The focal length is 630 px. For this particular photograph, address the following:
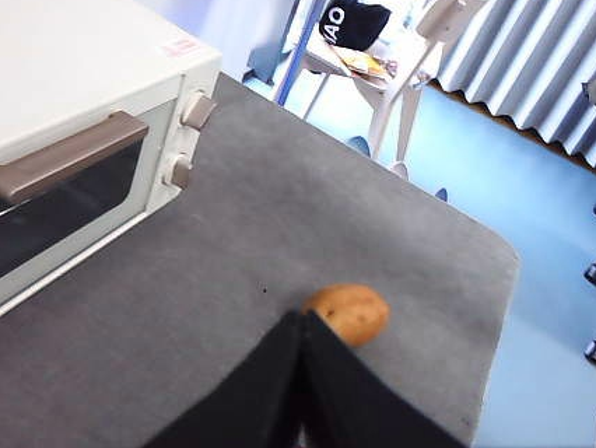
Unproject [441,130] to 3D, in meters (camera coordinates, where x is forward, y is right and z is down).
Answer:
(3.030, 0.687, -0.447)

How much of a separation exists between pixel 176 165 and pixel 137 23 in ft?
0.461

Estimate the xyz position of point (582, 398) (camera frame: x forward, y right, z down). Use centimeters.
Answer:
(190.7, 84.3, 51.6)

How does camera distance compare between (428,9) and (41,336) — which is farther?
(428,9)

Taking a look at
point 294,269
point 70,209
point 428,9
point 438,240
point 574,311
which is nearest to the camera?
point 70,209

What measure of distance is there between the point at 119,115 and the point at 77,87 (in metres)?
0.036

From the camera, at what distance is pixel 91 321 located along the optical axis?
566 millimetres

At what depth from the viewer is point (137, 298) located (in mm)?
603

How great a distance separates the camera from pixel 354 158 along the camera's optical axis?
0.947 m

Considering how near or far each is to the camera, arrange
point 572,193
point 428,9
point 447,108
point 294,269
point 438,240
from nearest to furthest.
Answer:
point 294,269, point 438,240, point 428,9, point 572,193, point 447,108

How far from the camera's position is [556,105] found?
3.248 metres

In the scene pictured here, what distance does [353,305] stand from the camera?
2.026 feet

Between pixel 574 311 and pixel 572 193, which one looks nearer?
pixel 574 311

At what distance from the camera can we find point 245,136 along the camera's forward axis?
889 mm

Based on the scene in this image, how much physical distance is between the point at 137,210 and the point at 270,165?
0.860 feet

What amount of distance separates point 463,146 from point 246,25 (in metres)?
1.658

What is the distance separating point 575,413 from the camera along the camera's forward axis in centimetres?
184.3

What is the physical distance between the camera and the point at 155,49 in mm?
547

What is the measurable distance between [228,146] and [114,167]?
1.083 feet

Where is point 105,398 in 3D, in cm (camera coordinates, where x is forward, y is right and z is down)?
(51.6, -15.4, 13.9)

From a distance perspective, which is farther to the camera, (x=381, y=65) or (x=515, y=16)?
(x=515, y=16)

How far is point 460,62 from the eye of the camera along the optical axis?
3341 mm

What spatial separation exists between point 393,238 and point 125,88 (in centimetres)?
44.5
